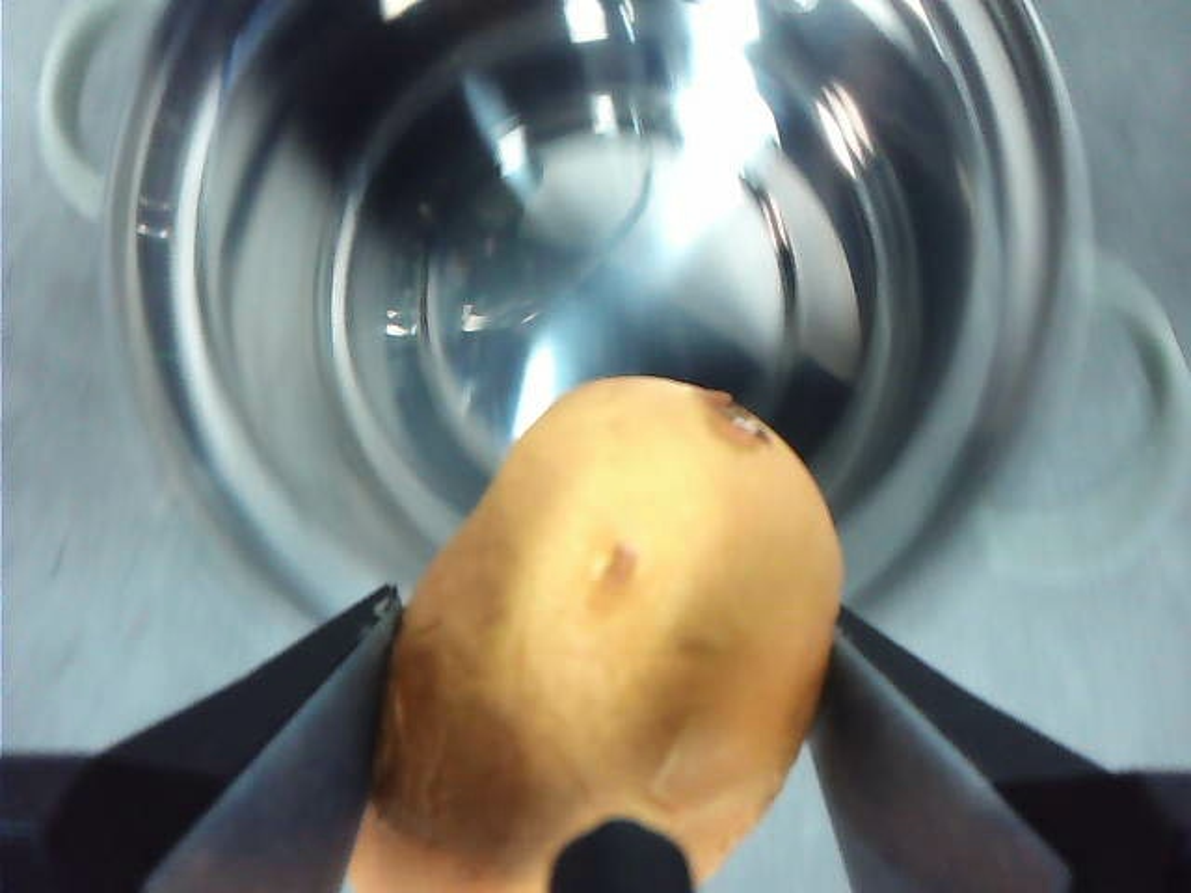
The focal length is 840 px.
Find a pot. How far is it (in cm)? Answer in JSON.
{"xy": [596, 244], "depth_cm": 30.9}
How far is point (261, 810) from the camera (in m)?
0.08
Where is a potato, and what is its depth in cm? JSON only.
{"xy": [615, 616], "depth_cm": 8.9}
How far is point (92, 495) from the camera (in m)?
0.36
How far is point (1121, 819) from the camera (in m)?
0.06
